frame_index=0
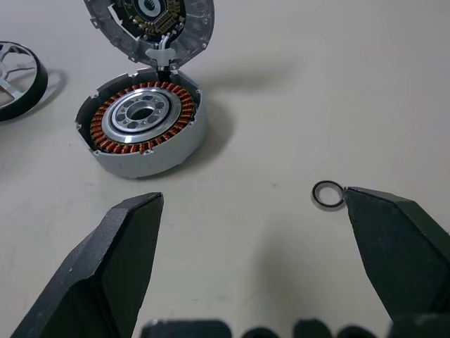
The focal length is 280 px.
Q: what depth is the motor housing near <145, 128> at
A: 19.7 cm
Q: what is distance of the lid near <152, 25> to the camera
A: 20.4 cm
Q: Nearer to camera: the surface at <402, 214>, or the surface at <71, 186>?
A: the surface at <402, 214>
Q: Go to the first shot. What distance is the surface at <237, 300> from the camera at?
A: 14.0 cm
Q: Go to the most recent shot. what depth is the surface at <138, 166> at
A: 18.7 cm
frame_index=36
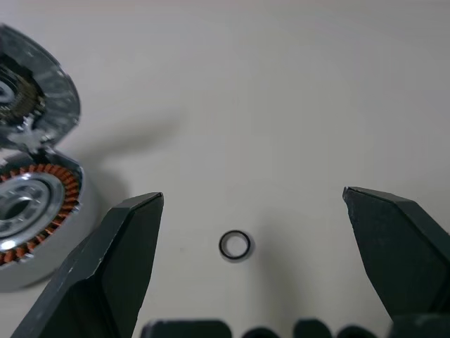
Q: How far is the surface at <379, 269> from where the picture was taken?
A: 8.0 cm
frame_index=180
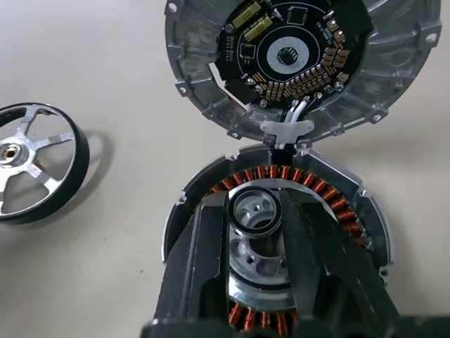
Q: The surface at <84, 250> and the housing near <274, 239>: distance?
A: 11.4 cm
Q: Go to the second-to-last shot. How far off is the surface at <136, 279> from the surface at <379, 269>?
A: 7.0 cm
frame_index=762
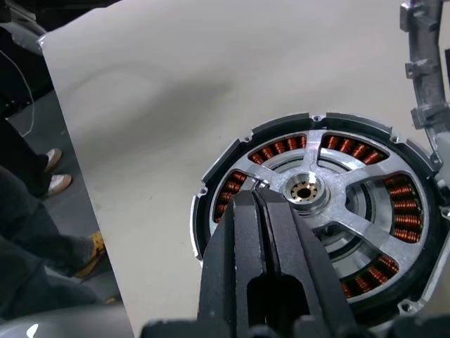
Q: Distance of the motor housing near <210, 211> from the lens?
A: 11.4 cm
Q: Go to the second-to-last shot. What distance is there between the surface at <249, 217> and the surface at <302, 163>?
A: 5.0 cm
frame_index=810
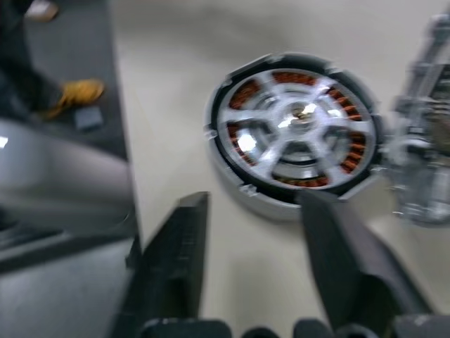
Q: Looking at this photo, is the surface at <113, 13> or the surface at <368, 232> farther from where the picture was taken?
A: the surface at <113, 13>
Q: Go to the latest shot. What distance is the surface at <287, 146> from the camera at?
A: 14.4 cm
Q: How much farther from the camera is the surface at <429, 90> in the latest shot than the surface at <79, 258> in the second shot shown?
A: 5.3 cm
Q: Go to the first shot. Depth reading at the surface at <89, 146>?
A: 19.6 cm
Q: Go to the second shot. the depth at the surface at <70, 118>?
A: 19.2 cm
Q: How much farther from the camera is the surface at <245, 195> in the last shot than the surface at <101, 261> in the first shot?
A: 8.1 cm
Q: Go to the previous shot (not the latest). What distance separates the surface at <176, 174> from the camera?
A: 15.6 cm
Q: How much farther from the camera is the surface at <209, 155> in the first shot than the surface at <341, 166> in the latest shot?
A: 6.3 cm
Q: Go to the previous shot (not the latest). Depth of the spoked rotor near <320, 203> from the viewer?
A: 10.0 cm
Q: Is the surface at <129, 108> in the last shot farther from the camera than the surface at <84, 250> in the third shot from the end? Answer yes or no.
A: yes
